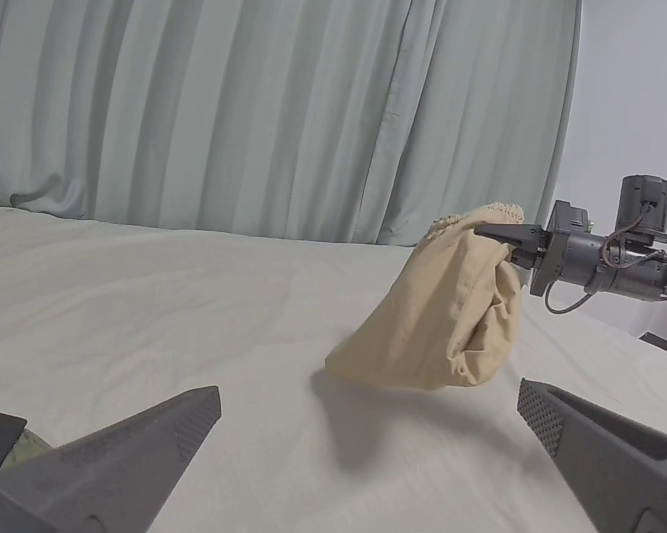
Quick one: depth of the spot at pixel (377,402)?
Answer:
435 mm
Quick one: depth of the spot at pixel (185,120)?
Answer:
909 mm
Quick one: depth of the spot at pixel (230,294)?
Answer:
665 mm
Quick one: depth of the spot at pixel (270,133)?
Answer:
1054 mm
Quick one: depth of the spot at pixel (384,164)?
Answer:
1257 mm
Quick one: depth of the spot at pixel (134,190)?
Answer:
950 mm
Can you estimate how far the spot at pixel (216,89) is from the spot at pixel (230,294)?
Answer:
701 mm
